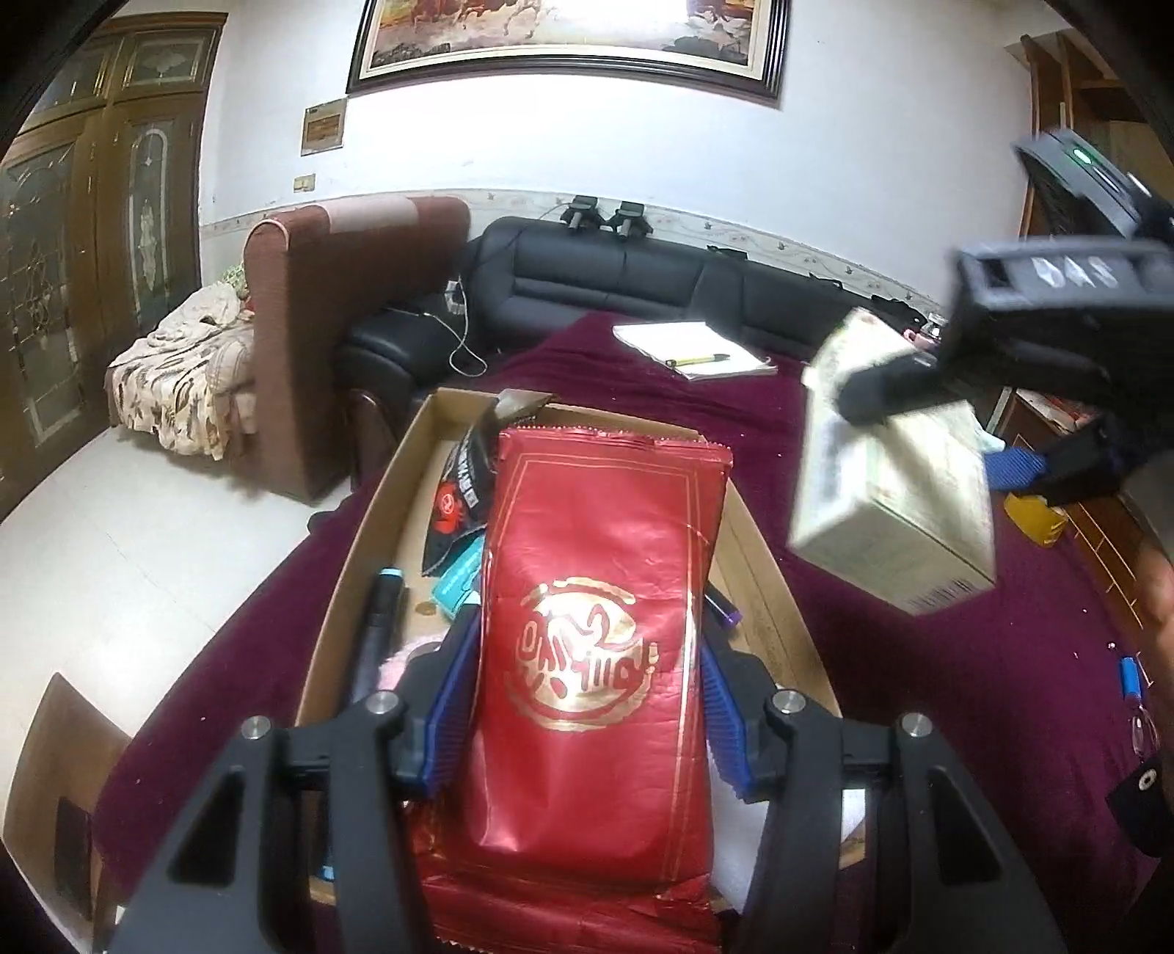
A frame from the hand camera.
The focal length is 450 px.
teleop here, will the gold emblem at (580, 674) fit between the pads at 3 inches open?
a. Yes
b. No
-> a. Yes
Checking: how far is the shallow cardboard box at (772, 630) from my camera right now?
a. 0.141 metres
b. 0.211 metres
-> b. 0.211 metres
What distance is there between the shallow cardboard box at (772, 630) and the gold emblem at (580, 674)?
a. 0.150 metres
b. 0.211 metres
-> a. 0.150 metres
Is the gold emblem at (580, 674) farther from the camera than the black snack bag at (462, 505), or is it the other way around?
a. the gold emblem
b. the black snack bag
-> b. the black snack bag
